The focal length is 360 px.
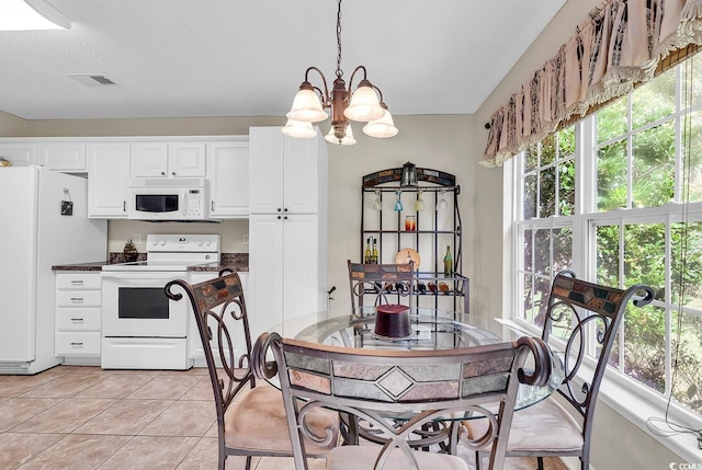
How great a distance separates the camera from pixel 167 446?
2.13 m

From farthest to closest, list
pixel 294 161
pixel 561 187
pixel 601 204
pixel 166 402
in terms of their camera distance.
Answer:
pixel 294 161 → pixel 166 402 → pixel 561 187 → pixel 601 204

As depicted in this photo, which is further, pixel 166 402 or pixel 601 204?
pixel 166 402

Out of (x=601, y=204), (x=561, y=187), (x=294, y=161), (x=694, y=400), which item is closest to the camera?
(x=694, y=400)

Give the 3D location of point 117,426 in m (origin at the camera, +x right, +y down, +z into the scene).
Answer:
(-1.54, 1.26, 2.34)

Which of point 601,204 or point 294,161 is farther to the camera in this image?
point 294,161

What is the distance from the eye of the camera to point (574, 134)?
2096mm

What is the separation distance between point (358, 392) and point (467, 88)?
3005mm

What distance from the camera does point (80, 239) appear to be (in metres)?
3.62

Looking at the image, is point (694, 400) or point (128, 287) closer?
point (694, 400)

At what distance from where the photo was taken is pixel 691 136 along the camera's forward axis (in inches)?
51.7

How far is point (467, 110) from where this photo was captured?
3.62m

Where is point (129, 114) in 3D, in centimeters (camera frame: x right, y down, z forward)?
(-238, -130, 382)

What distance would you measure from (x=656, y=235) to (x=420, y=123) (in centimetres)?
259

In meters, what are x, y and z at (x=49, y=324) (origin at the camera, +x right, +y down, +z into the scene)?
(-2.78, 0.83, 3.28)

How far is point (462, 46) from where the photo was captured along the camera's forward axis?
7.95 ft

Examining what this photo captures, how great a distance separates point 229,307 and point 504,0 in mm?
3071

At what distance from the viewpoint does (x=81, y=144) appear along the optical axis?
367 centimetres

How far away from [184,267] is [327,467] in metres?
2.64

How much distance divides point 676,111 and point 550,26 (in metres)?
1.07

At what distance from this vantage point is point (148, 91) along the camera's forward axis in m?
3.23

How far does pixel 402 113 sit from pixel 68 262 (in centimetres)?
363

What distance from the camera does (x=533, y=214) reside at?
2.64 metres
